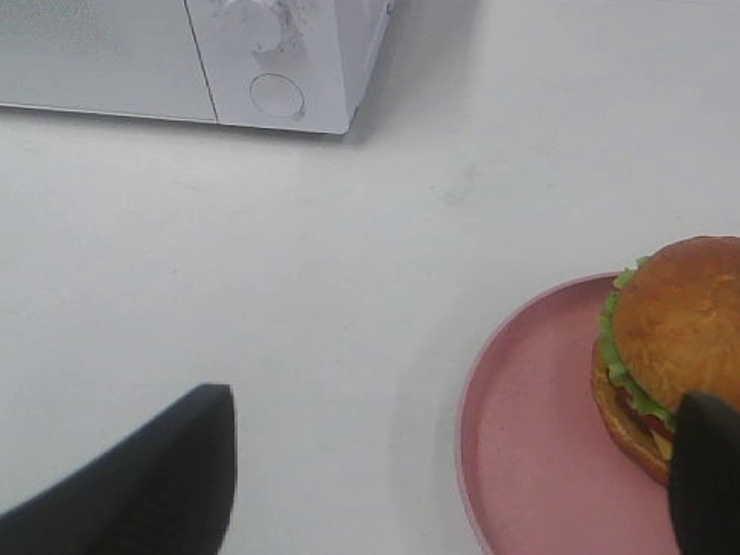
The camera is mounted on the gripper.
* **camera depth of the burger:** 32 centimeters
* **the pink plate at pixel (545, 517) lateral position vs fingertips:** right 4 centimeters
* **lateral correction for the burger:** right 11 centimeters
